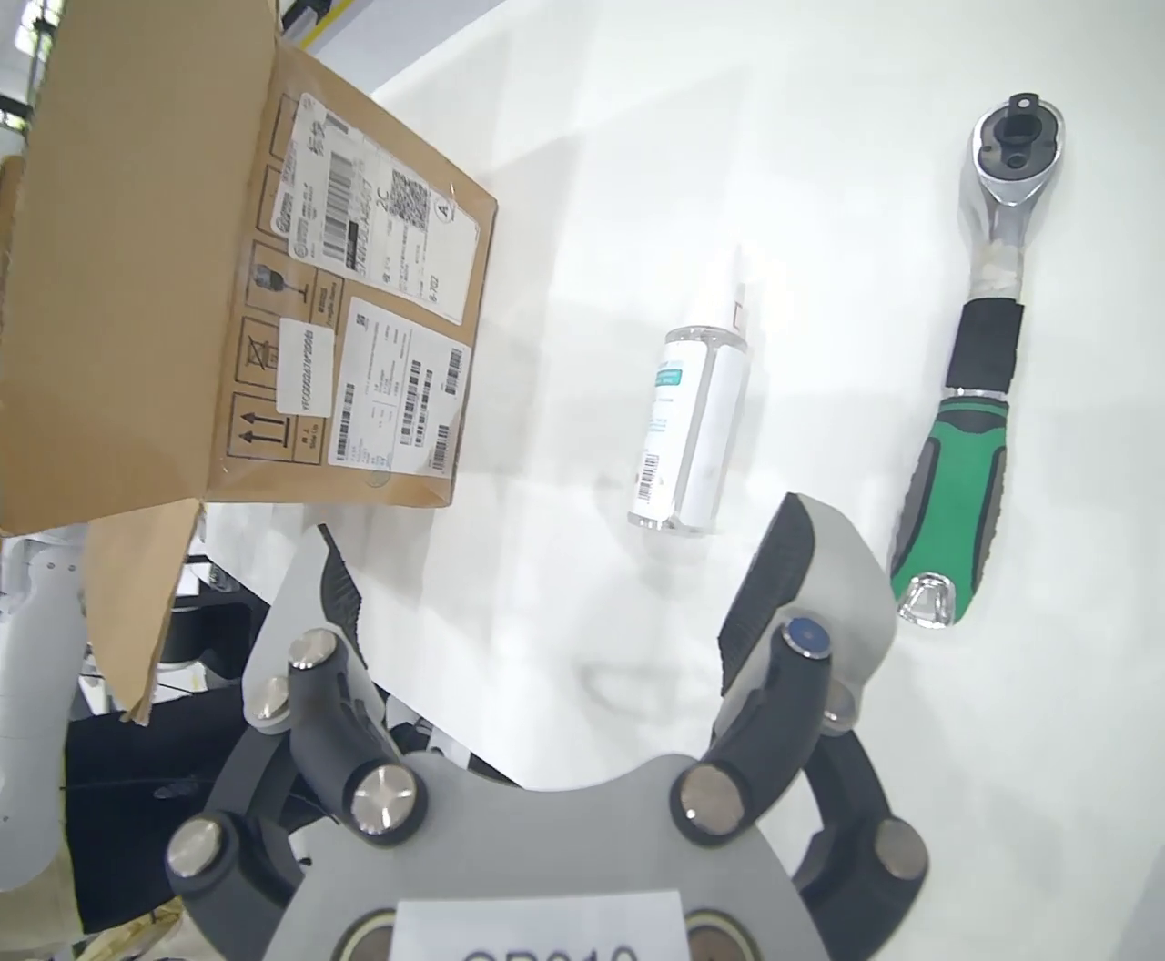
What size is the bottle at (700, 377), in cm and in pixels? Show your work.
Real span: about 13.1 cm
Edges: (666, 529), (724, 271)
Apparent span = sqrt((724 - 666)^2 + (529 - 271)^2) = 264 px
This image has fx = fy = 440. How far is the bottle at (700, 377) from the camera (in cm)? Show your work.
Depth = focal length * real span / apparent span = 440 * 13.1 / 264 = 21.8 cm
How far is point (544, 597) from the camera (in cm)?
29.1
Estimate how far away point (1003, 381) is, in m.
0.152
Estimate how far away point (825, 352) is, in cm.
20.1
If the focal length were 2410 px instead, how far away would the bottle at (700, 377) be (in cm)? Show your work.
Depth = focal length * real span / apparent span = 2410 * 13.1 / 264 = 119.6 cm
